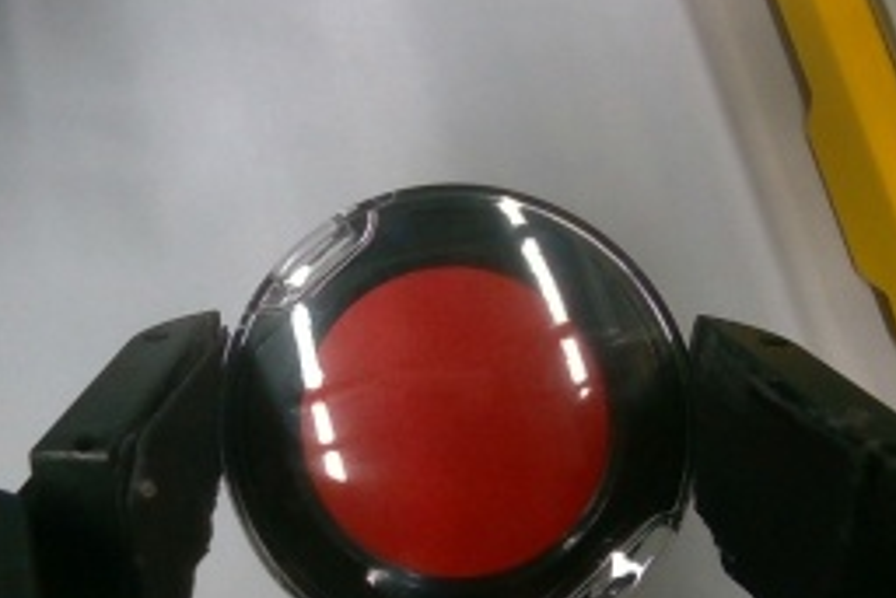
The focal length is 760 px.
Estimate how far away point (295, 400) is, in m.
0.085
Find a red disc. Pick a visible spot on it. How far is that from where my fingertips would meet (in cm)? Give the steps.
Where the fingertips would meet: pixel (437, 372), depth ≈ 11.2 cm
Red disc: pixel (453, 407), depth ≈ 8.4 cm
Forward = object depth − fingertip depth = 8.4 − 11.2 = -2.8 cm
Right of the fingertips ≈ 0.0 cm
Down from the fingertips ≈ 0.2 cm
Distance = √(forward² + right² + down²) = √((-2.8)² + 0.0² + 0.2²) = 2.8 cm
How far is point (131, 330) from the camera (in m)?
0.217
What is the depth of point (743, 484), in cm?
7.9
